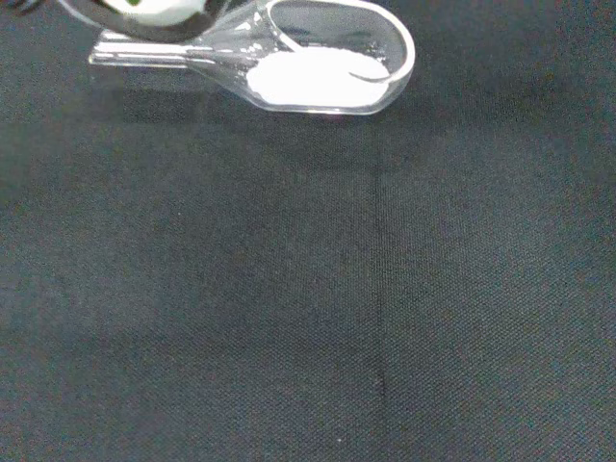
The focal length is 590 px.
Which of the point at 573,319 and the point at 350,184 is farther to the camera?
the point at 350,184

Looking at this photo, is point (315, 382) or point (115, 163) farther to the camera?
point (115, 163)

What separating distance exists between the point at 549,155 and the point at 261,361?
0.11 metres

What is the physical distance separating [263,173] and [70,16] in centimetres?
10.7

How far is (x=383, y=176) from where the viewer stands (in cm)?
17.9

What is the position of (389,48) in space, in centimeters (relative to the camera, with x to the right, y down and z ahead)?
(2.6, -6.1, 19.5)

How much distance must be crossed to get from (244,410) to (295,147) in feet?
0.27

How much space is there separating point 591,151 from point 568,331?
60 millimetres

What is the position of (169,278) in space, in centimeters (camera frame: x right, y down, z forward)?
(-4.0, 1.3, 16.7)

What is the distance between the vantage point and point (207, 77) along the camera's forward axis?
203mm

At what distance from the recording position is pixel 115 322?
0.16 m

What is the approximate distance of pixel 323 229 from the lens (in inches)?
6.75

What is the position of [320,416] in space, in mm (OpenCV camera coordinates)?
(2, 46, 146)

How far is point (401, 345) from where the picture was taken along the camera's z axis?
0.15 m

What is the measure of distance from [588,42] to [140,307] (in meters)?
0.17

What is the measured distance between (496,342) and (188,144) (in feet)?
0.36

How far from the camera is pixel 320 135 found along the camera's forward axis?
0.19 meters

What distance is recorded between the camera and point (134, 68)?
20.9cm

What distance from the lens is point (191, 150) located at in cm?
19.0

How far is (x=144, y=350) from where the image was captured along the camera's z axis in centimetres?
15.7

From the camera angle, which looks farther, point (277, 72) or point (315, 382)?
point (277, 72)
